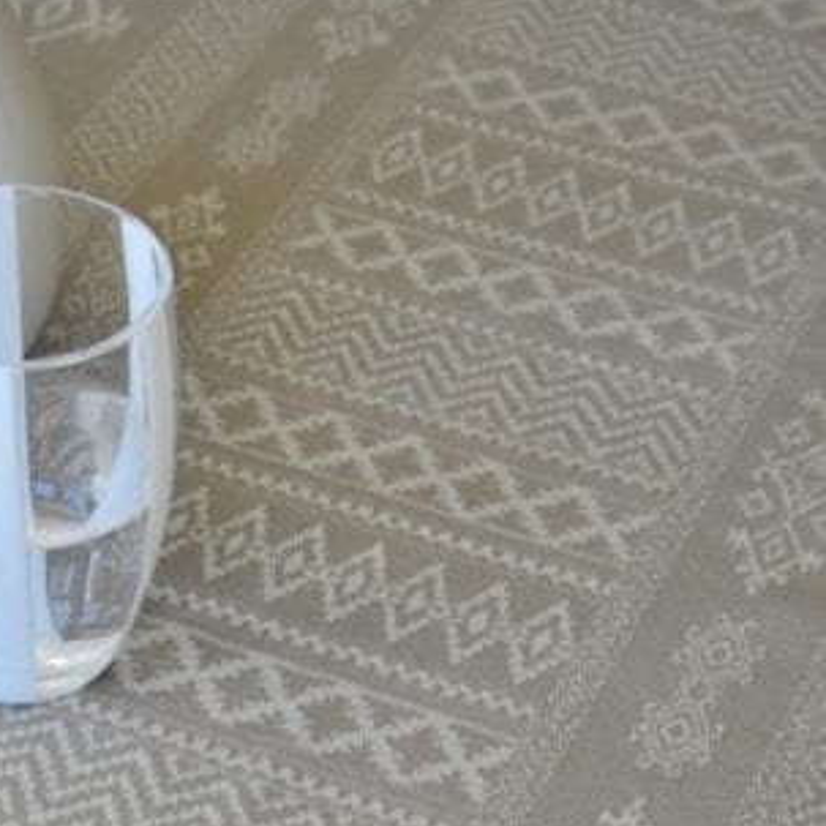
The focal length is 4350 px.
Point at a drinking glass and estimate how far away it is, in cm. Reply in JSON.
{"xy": [14, 426], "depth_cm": 96.2}
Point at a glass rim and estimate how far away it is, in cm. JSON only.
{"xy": [23, 361], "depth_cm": 99.1}
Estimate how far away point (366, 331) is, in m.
1.153
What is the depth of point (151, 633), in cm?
105.0
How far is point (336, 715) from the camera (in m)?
1.029
